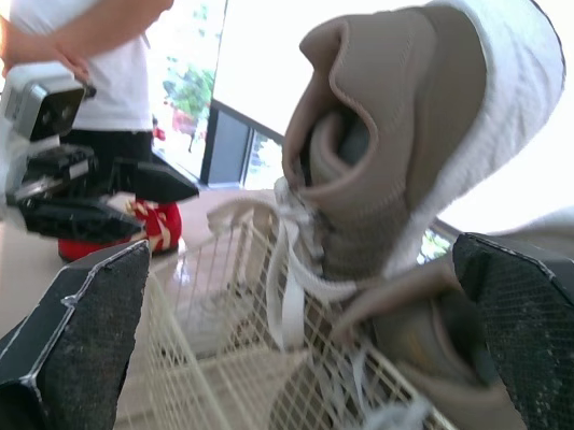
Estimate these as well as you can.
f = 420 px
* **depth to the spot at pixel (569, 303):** 6.8 cm
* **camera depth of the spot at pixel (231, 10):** 121.4 cm
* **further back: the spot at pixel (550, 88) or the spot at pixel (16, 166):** The spot at pixel (16, 166)
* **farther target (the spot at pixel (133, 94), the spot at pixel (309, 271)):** The spot at pixel (133, 94)
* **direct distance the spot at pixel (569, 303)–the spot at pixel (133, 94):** 93.9 cm
